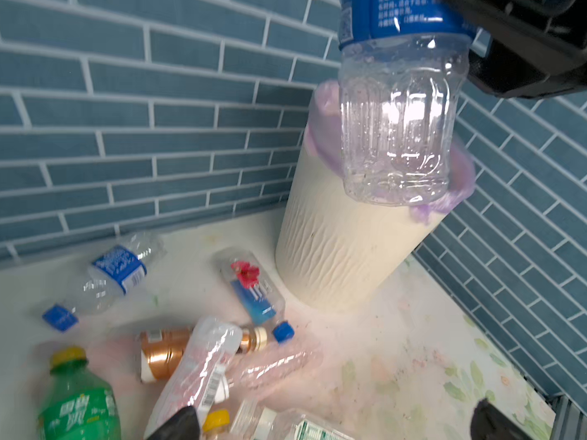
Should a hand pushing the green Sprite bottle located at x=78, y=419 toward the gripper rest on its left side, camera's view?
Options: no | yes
yes
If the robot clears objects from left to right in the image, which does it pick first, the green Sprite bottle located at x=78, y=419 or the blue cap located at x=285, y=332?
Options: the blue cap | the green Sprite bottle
the green Sprite bottle
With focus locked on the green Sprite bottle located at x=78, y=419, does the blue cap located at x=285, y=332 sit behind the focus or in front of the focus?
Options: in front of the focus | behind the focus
behind the focus
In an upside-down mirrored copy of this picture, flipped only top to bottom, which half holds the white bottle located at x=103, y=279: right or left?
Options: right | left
left
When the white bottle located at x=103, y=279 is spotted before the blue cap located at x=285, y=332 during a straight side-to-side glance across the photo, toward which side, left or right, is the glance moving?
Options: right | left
right
